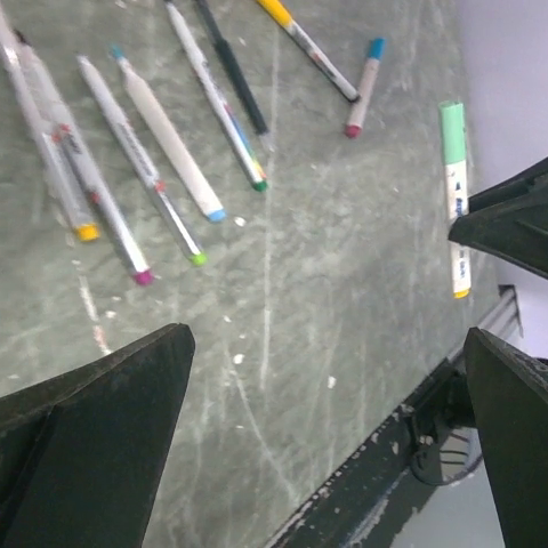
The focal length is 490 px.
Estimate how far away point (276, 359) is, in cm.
37.0
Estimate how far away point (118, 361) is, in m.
0.107
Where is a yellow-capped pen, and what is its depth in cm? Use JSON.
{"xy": [319, 59], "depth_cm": 41.4}
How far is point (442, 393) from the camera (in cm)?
56.4
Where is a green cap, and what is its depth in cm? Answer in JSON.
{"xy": [450, 109], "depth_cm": 24.1}
